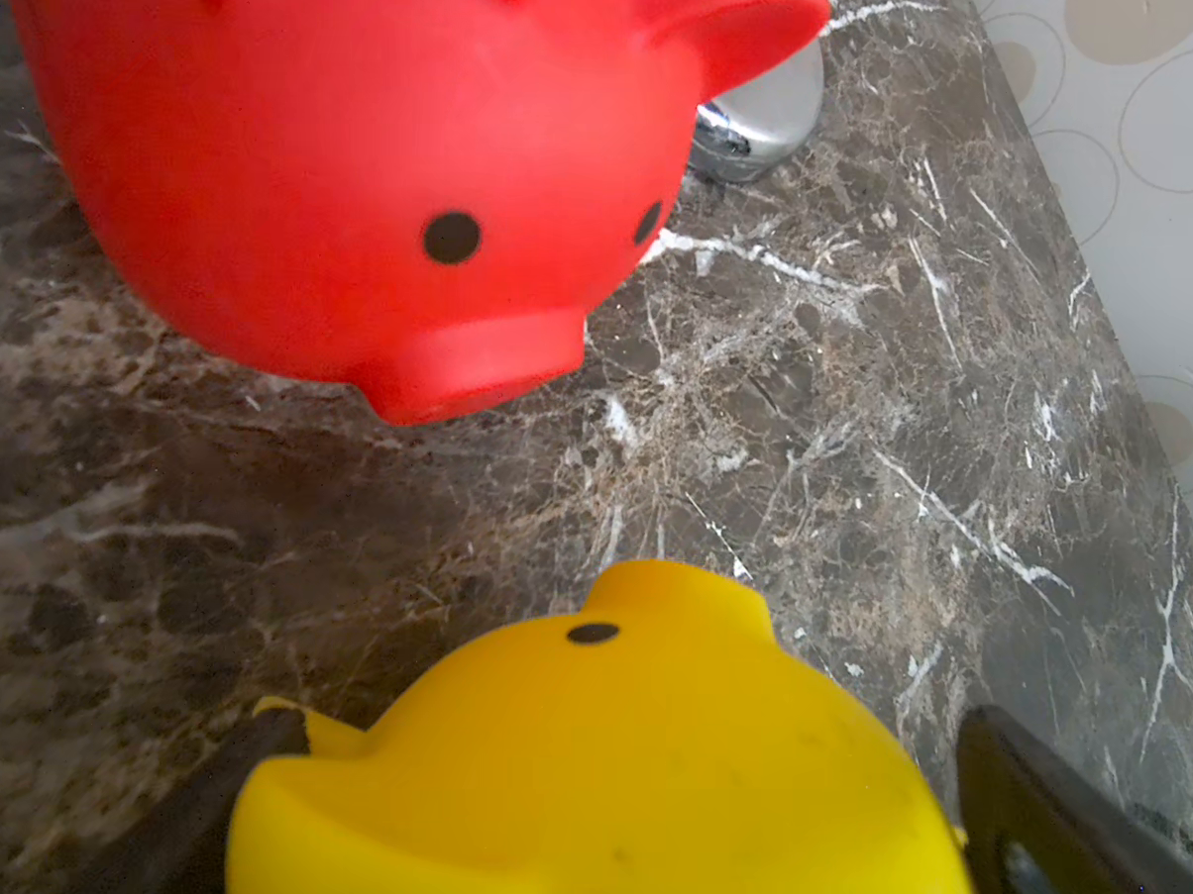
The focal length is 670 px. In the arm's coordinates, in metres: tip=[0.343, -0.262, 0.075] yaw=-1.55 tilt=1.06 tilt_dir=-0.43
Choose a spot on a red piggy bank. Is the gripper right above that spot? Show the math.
Red piggy bank: at (379, 37)
Where the gripper would land: (442, 729)
Offset right in the image ≈ -0.056 m
Offset up in the image ≈ 0.065 m
Image right, in the arm's axes = (cos(yaw), sin(yaw)) = (cos(-1.55), sin(-1.55)) = (0.021, -1.000)
Image up, in the arm's axes = (-sin(yaw), cos(yaw)) = (1.000, 0.021)
Move = offset right * image right + offset up * image up = -0.056 * (0.021, -1.000) + 0.065 * (1.000, 0.021) = (0.064, 0.057) m
Goal = tip + move = (0.343, -0.262) + (0.064, 0.057) = (0.407, -0.205) m
Distance to move = sqrt(0.064^2 + 0.057^2) = 0.086 m
Lined up (within 0.02 m)? 0.086 >= 0.02, so no
